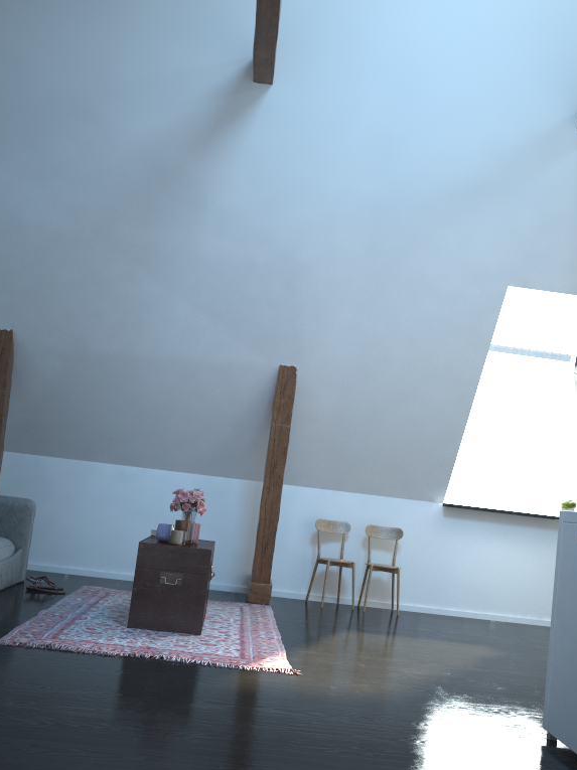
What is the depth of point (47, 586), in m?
6.176
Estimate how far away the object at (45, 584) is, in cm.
637.4
